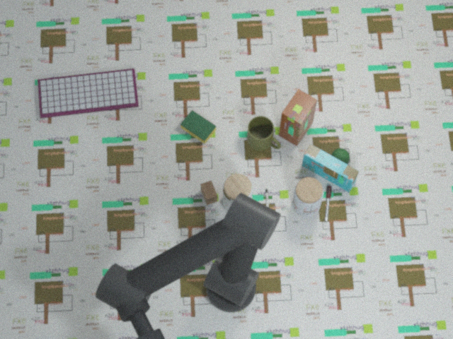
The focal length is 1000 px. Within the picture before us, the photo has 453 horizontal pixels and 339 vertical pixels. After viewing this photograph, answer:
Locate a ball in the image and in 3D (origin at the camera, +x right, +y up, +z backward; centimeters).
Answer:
(341, 155), at (33.8, 4.3, -294.5)

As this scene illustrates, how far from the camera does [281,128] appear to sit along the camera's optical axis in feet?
9.744

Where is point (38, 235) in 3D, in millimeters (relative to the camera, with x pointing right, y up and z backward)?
(-546, -192, -2909)

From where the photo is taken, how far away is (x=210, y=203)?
9.638ft

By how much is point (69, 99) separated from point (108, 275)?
2.232ft

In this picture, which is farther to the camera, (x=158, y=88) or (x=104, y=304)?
(x=158, y=88)

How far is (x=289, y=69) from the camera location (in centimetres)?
311.5

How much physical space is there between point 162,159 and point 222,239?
530 mm

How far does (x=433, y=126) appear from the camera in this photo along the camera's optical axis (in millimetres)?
3044

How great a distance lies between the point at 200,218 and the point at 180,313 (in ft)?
0.953

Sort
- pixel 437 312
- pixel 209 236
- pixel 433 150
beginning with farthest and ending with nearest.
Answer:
1. pixel 433 150
2. pixel 437 312
3. pixel 209 236

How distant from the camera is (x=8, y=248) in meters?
2.894

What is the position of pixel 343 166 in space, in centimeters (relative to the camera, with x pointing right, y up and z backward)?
(33.9, 0.9, -289.6)

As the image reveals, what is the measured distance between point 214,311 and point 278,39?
90.1 cm

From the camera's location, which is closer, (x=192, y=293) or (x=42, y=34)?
(x=192, y=293)

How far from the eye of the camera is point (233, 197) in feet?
9.211

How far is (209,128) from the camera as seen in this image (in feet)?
9.866

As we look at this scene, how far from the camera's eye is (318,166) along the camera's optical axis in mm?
2923

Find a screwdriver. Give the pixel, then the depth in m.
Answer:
(328, 197), 2.940 m
